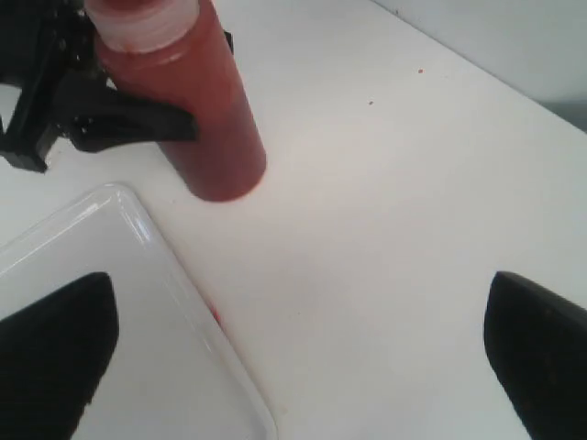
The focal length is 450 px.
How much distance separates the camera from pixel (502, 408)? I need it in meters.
around 0.255 m
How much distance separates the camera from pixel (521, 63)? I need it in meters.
around 0.331 m
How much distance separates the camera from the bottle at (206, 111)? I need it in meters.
around 0.261 m
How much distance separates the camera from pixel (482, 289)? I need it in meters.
around 0.288 m
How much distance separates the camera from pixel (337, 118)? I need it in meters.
around 0.377 m
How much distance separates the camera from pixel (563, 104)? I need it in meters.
around 0.326 m
